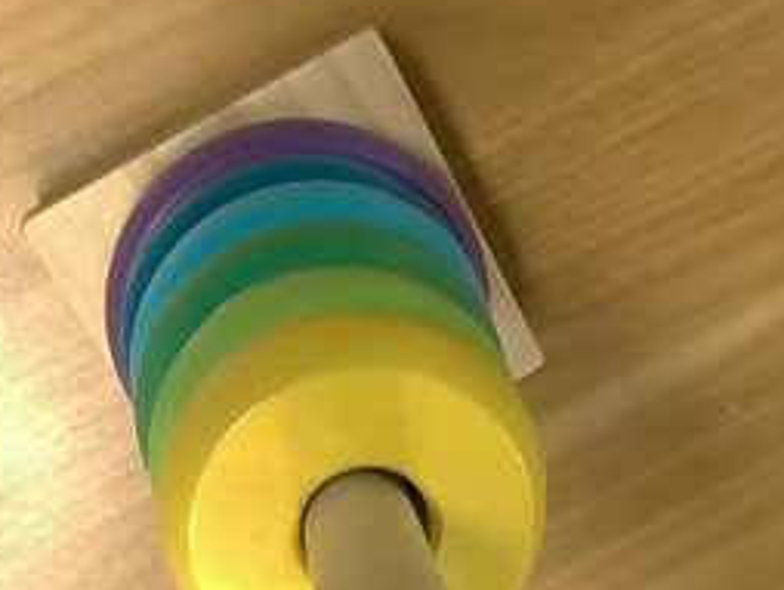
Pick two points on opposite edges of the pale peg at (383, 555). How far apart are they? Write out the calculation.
True span: about 1.3 cm
Edges: (311, 571), (429, 546)
Span in pixels = sqrt((429 - 311)^2 + (571 - 546)^2) = 121 px
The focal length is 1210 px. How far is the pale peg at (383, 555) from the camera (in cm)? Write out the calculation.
Depth = focal length * true span / span in pixels = 1210 * 1.3 / 121 = 13.0 cm
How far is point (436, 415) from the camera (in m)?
0.142
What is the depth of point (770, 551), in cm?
32.4
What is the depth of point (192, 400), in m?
0.147
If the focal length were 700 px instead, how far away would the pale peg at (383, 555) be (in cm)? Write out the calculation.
Depth = focal length * true span / span in pixels = 700 * 1.3 / 121 = 7.5 cm
